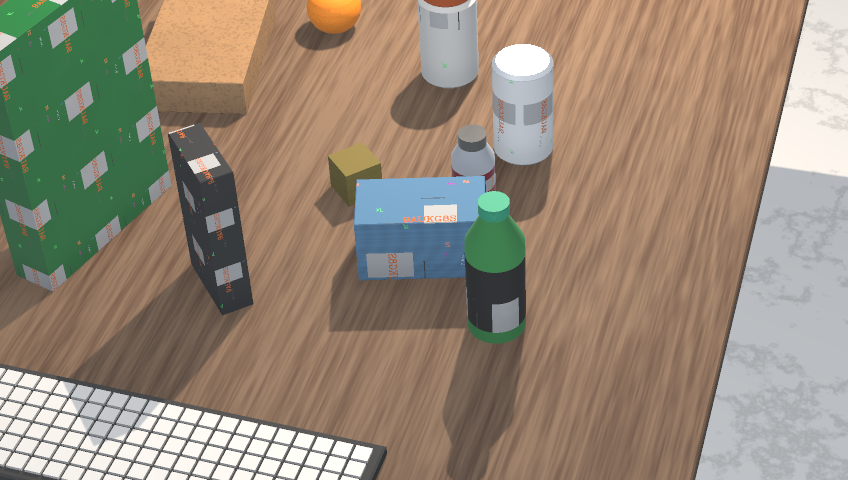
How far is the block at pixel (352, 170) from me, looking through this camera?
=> 1.86 m
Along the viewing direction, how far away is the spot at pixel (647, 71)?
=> 2.04 m
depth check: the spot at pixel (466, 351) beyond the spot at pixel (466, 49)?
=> nope
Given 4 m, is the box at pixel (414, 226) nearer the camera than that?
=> yep
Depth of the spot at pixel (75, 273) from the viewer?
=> 1.82 m
